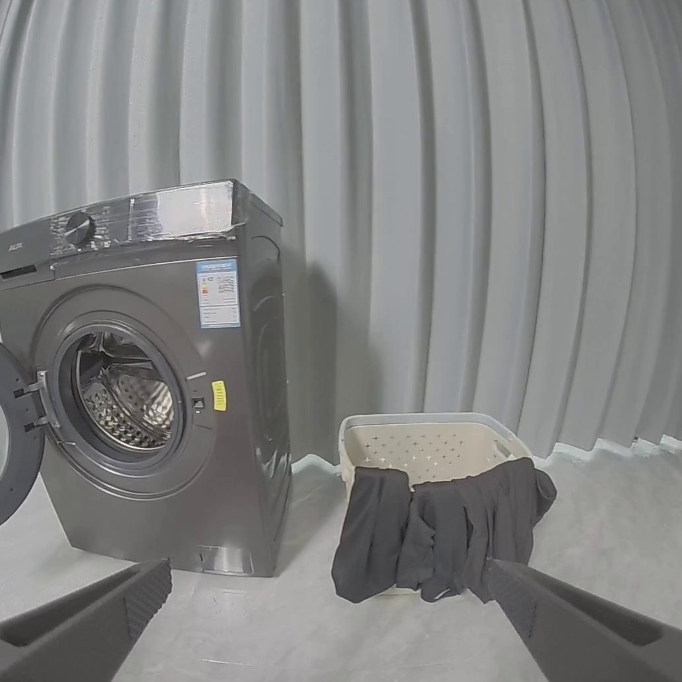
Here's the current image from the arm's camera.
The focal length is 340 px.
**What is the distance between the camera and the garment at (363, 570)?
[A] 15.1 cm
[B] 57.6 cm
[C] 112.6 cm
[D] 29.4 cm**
B

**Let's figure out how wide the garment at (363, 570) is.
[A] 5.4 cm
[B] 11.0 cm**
B

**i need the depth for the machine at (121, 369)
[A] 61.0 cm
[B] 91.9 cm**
B

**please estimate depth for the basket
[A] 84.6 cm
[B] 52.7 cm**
A

